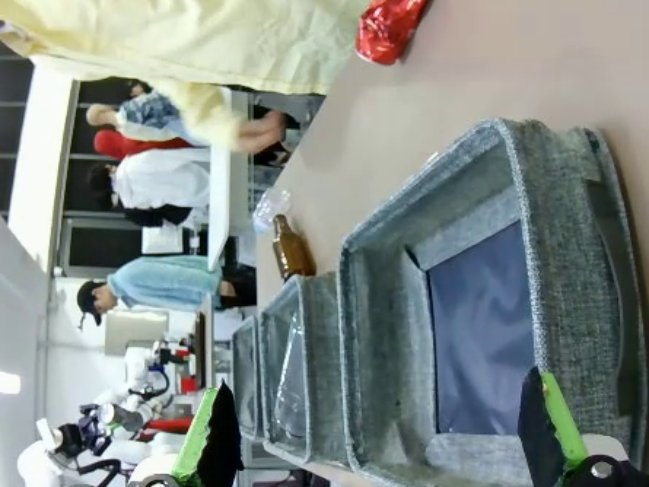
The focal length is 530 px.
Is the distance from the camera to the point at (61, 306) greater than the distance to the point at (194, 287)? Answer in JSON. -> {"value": true}
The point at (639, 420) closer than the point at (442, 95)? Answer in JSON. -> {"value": true}
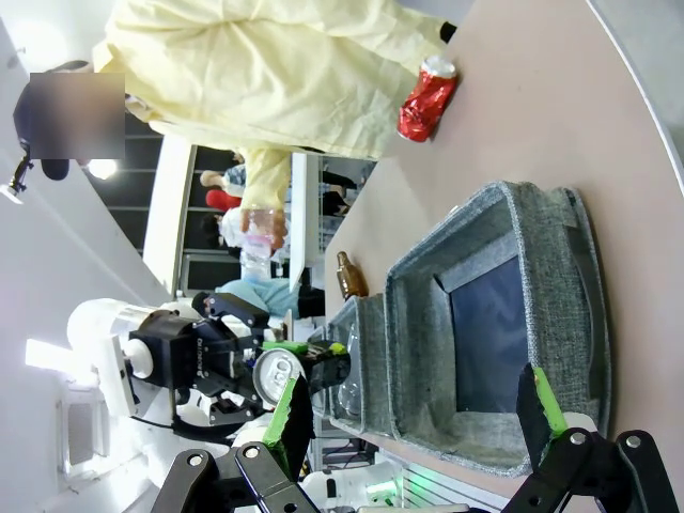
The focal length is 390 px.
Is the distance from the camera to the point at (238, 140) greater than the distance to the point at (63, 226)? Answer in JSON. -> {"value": false}
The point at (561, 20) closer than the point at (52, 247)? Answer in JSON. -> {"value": true}
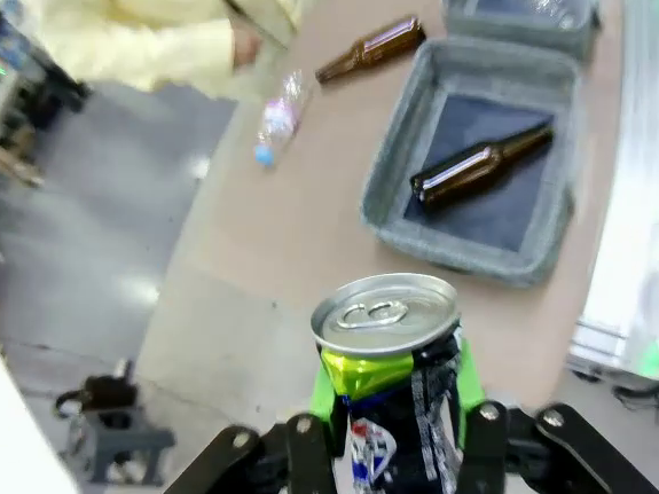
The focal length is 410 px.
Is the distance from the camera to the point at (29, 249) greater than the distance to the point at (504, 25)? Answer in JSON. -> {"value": true}
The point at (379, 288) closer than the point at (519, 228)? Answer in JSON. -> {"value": true}
